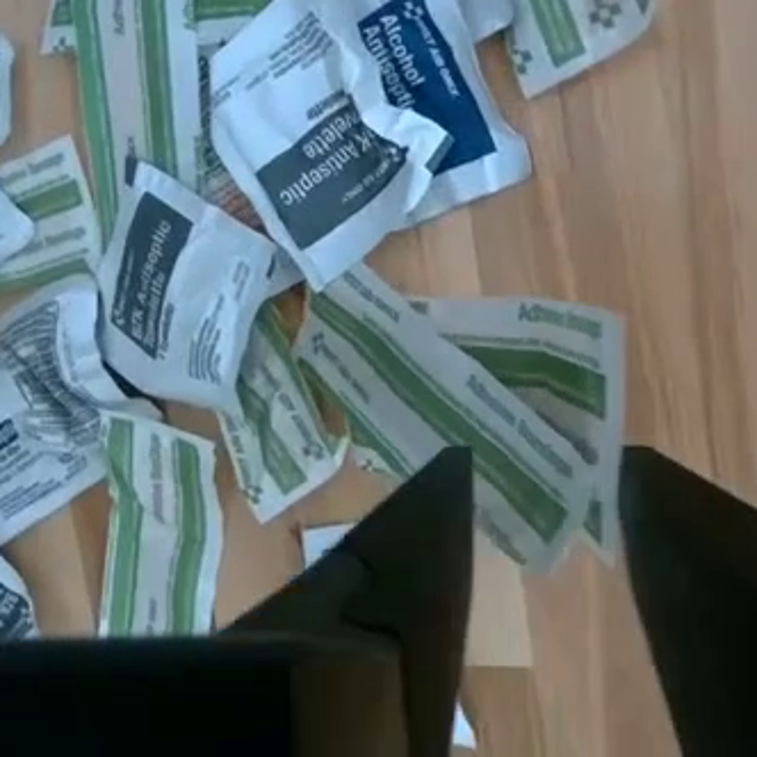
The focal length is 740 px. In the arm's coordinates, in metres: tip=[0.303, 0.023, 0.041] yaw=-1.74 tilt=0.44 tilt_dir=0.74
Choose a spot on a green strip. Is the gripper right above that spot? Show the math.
Green strip: at (509, 475)
Where the gripper would land: (612, 420)
Error right in the picture ≈ -0.019 m
Error up in the picture ≈ -0.011 m
Picture right, in the arm's axes = (cos(yaw), sin(yaw)) = (cos(-1.74), sin(-1.74)) = (-0.168, -0.986)
Picture up, in the arm's axes = (-sin(yaw), cos(yaw)) = (0.986, -0.168)
Move = error right × picture right + error up × picture up = -0.019 × (-0.168, -0.986) + (-0.011) × (0.986, -0.168) = (-0.008, 0.021) m
New position = tip + move = (0.303, 0.023) + (-0.008, 0.021) = (0.295, 0.044) m
Length of the move = √((-0.008)² + 0.021²) = 0.022 m
Lined up (within 0.02 m)? 0.022 ≥ 0.02, so no
